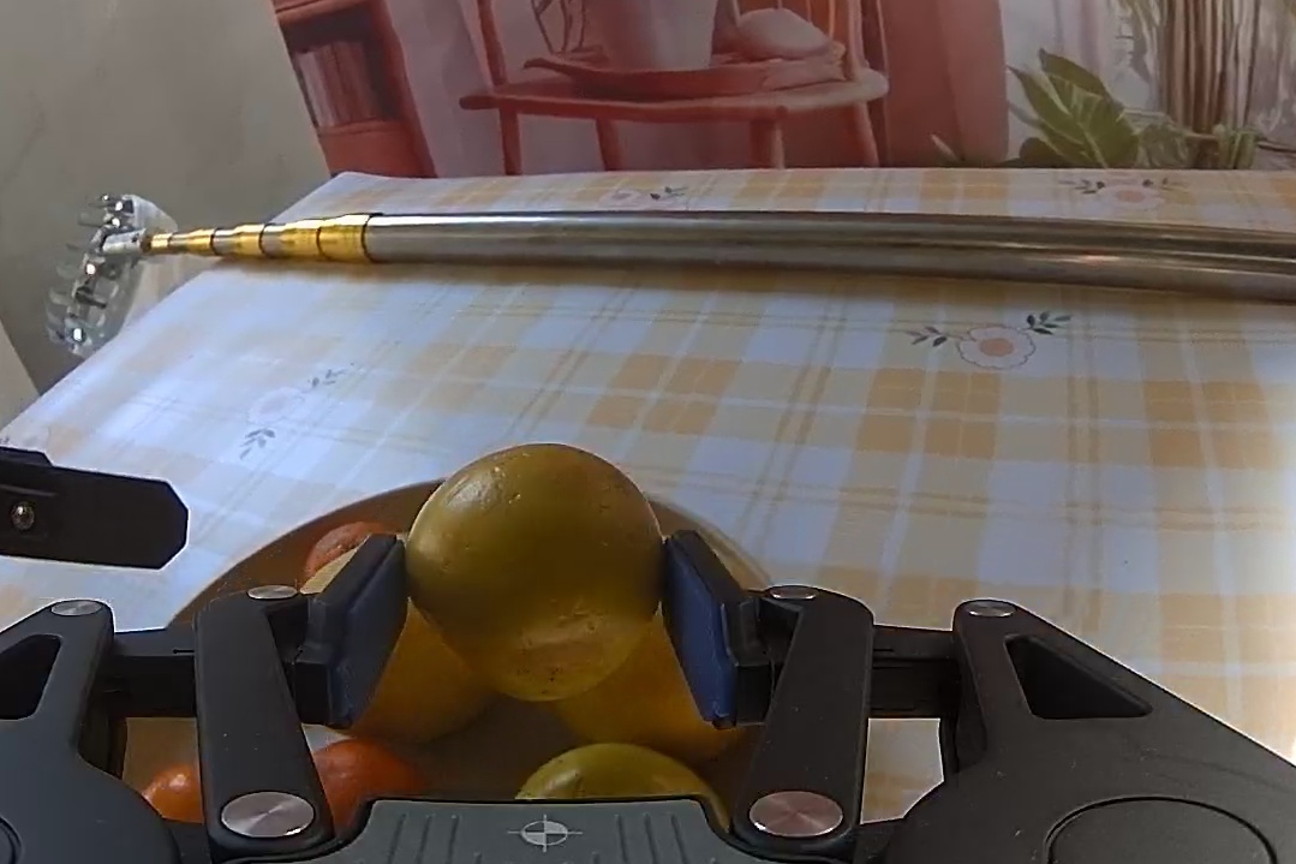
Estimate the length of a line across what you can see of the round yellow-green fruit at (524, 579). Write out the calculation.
Real size ≈ 3.7 cm
Endpoints: (450, 645), (633, 484)
Size in pixels = √((633 - 450)² + (645 - 484)²) = 244 px
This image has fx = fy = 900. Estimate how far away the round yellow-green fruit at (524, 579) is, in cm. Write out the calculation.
Distance = focal length × real size / size in pixels = 900 × 3.7 / 244 = 13.6 cm
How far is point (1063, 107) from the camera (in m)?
0.653
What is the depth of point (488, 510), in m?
0.132
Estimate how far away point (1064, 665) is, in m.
0.074
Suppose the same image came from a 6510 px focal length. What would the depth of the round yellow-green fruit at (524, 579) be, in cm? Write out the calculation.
Distance = focal length × real size / size in pixels = 6510 × 3.7 / 244 = 98.7 cm
